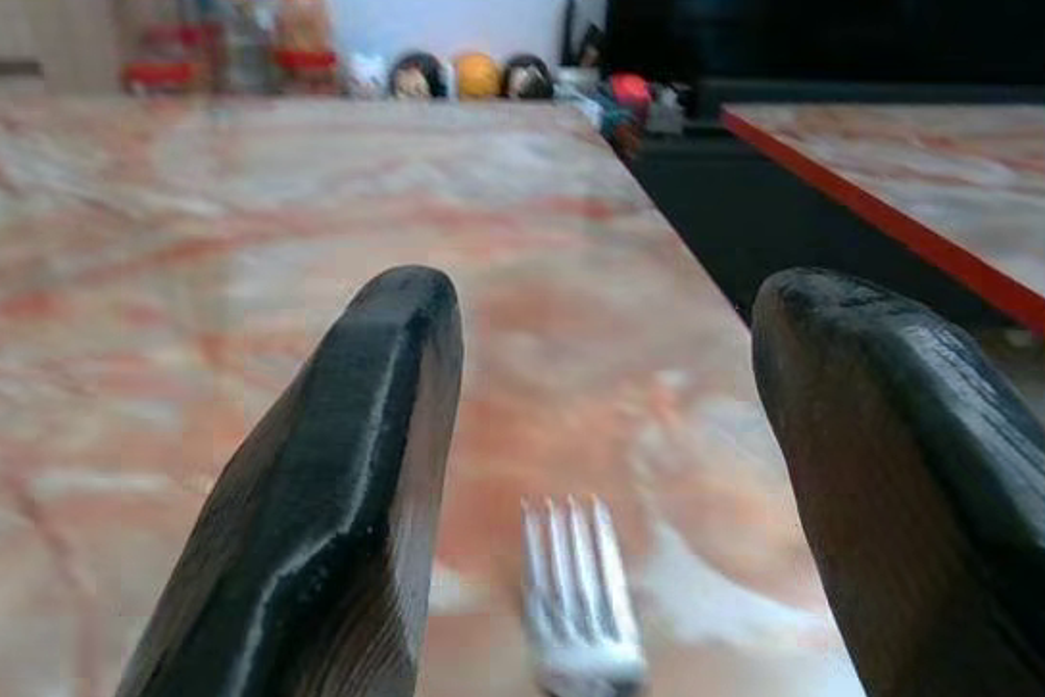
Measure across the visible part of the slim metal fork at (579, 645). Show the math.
Real size ≈ 2.4 cm
Edge pixels: (535, 656), (638, 631)
Size in the image = √((638 − 535)² + (656 − 631)²) = 106 px
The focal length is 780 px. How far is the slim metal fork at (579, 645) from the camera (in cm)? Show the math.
Distance = focal length × real size / size in the image = 780 × 2.4 / 106 = 17.7 cm
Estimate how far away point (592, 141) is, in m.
0.640
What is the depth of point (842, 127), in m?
0.707
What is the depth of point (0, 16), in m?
1.042
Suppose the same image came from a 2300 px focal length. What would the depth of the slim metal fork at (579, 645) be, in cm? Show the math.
Distance = focal length × real size / size in the image = 2300 × 2.4 / 106 = 52.1 cm
